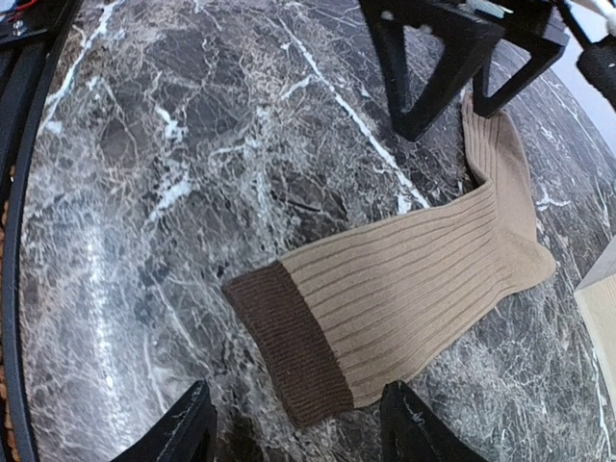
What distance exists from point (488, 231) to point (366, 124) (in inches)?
4.17

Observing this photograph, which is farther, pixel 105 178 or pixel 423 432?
pixel 105 178

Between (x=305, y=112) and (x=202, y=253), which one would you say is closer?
(x=202, y=253)

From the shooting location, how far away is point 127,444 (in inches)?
3.87

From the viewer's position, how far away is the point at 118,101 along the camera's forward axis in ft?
0.550

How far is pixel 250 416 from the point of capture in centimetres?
11.6

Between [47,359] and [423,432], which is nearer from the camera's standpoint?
[423,432]

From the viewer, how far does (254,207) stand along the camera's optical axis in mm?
158

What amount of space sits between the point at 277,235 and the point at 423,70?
0.221 meters

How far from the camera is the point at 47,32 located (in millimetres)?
175

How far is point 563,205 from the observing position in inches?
9.23

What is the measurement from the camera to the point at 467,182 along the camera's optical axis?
20.5cm

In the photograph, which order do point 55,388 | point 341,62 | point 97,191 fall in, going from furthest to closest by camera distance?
point 341,62 > point 97,191 > point 55,388

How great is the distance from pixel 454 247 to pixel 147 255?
0.161 metres

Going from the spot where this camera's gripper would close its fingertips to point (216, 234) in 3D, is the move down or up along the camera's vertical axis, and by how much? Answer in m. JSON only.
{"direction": "up", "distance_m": 0.051}

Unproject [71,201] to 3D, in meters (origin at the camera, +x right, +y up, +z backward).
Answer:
(-0.111, 0.015, -0.135)

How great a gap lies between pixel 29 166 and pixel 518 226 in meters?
0.311

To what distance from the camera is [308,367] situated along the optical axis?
0.128m

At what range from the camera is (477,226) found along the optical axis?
0.617ft

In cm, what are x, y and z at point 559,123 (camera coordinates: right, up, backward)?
(33.5, 13.9, -31.7)

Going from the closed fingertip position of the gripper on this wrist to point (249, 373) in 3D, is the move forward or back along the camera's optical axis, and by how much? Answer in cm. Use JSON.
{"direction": "forward", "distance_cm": 3.0}

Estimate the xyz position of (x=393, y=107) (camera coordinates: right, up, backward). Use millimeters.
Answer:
(48, 64, -157)

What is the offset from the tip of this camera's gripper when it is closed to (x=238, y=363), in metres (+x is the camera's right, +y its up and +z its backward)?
(-0.025, -0.001, -0.031)

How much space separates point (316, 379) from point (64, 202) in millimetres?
144

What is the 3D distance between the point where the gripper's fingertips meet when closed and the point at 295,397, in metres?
0.032

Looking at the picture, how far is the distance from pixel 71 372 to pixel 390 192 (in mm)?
183

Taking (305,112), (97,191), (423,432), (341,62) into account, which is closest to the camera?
(423,432)
